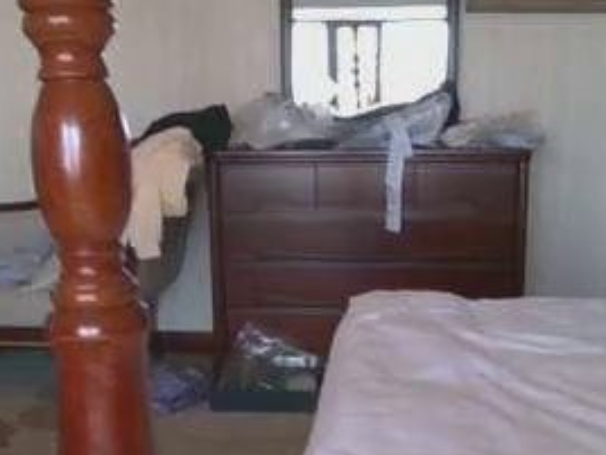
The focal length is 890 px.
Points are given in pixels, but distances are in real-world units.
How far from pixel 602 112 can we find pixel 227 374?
1.842 m

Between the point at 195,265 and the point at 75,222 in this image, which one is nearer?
the point at 75,222

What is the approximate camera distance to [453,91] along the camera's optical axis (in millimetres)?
3643

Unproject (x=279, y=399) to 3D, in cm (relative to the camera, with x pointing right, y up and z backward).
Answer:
(-8.2, -60.7, -308.8)

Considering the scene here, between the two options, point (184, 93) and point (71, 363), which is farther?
point (184, 93)

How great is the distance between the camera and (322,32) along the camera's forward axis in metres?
3.665

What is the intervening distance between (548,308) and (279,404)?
60.09 inches

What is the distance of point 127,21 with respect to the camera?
3.796 meters

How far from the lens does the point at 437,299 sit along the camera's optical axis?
70.87 inches

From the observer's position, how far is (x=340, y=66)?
3.672 meters

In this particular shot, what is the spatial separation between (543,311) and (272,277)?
173.3 centimetres

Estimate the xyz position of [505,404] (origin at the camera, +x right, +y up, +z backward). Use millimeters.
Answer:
(269, -235, -1163)

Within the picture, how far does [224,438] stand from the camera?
2824 millimetres

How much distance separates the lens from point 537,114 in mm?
3680

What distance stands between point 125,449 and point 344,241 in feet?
8.479

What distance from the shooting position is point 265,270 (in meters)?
3.355

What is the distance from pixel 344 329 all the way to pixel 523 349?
334mm

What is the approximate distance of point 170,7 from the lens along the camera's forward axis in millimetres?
3767

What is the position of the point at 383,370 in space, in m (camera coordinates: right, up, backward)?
(0.122, -0.217, -1.337)

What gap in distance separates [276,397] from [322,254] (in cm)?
56.8
